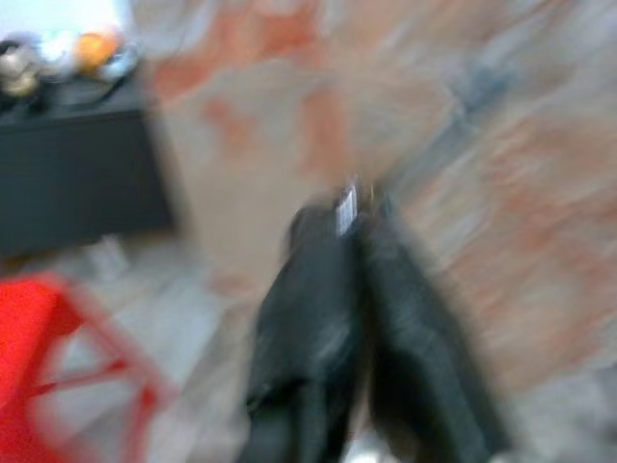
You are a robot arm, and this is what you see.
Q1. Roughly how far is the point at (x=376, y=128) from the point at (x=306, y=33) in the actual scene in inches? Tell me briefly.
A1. Around 3.7 inches, point to point.

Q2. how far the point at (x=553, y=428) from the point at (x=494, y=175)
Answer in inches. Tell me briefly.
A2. ~29.0 inches

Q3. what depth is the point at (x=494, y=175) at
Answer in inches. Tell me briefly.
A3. About 14.8 inches from the camera.

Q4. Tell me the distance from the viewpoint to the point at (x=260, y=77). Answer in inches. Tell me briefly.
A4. Estimated at 11.0 inches.

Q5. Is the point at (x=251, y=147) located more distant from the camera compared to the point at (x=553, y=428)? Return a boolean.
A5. False

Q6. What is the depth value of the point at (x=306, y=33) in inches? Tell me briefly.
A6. Somewhere near 10.7 inches.

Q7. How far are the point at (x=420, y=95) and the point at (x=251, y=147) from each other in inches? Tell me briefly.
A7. Looks like 5.7 inches.

